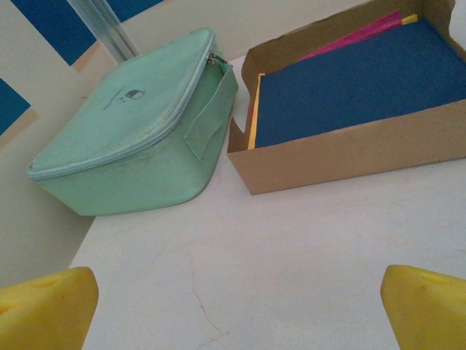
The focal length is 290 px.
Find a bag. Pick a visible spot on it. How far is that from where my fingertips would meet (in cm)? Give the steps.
Where the fingertips would meet: pixel (238, 281), depth ≈ 9.4 cm
Bag: pixel (140, 147), depth ≈ 27.0 cm
Forward = object depth − fingertip depth = 27.0 − 9.4 = 17.6 cm
Right of the fingertips ≈ -8.9 cm
Down from the fingertips ≈ -6.0 cm
Distance = √(forward² + right² + down²) = √(17.6² + (-8.9)² + (-6.0)²) = 20.6 cm
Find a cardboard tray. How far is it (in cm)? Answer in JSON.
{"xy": [426, 136], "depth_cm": 20.3}
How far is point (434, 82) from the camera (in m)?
0.257
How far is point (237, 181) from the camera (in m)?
0.308
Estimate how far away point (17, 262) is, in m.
0.340
